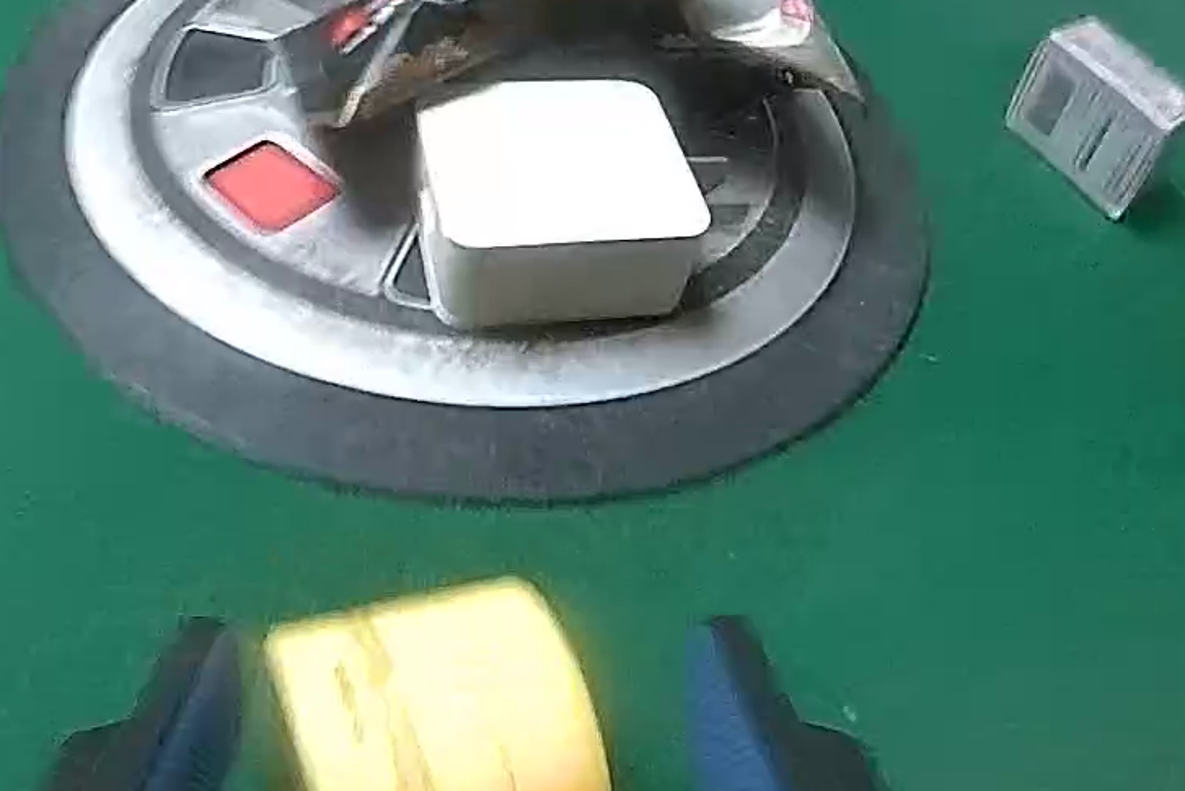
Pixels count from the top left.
If a photographer sorted just the white charger block at pixel (563, 207) and the yellow tape roll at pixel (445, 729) into near and far layers, would the yellow tape roll go in the background or the foreground?
the foreground
With focus locked on the white charger block at pixel (563, 207), does the yellow tape roll sit behind the focus or in front of the focus?
in front of the focus
A horizontal line sweeps up the photo from the bottom edge. Which of the yellow tape roll or the white charger block at pixel (563, 207) does it touch first?
the yellow tape roll
Scanning the photo from top to bottom, which of the white charger block at pixel (563, 207) or the yellow tape roll would you reach first?
the white charger block
